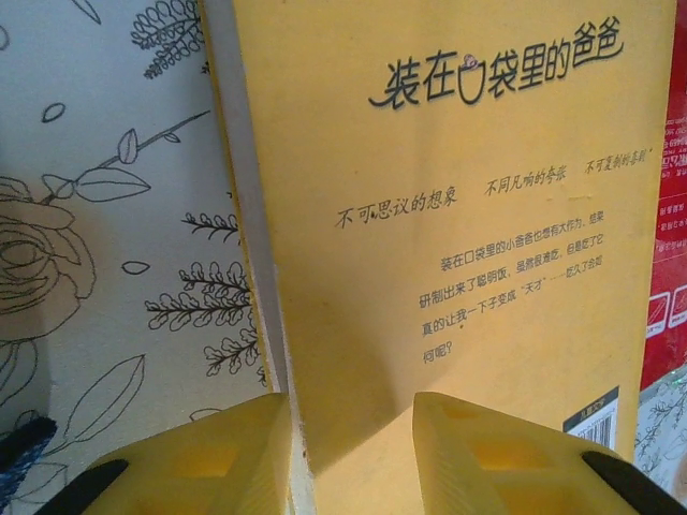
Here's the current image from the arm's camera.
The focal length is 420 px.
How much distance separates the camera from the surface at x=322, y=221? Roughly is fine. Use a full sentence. Relative to the camera, the surface at x=322, y=221 sits at a depth of 8 cm.
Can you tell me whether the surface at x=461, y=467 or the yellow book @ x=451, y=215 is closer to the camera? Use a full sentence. Between the surface at x=461, y=467 and the yellow book @ x=451, y=215, the lens is nearest to the surface at x=461, y=467.
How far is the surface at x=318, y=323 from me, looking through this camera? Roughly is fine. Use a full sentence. From the viewpoint of this photo, the surface at x=318, y=323 is 9 cm away.
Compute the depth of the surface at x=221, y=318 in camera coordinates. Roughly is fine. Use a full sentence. By my estimate, the surface at x=221, y=318 is 9 cm from the camera.
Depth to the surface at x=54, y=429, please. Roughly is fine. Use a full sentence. The distance between the lens and the surface at x=54, y=429 is 8 cm.
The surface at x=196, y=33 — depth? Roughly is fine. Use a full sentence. The distance between the lens and the surface at x=196, y=33 is 8 cm.
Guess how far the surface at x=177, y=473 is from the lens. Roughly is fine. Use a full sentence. The surface at x=177, y=473 lies at roughly 7 cm from the camera.
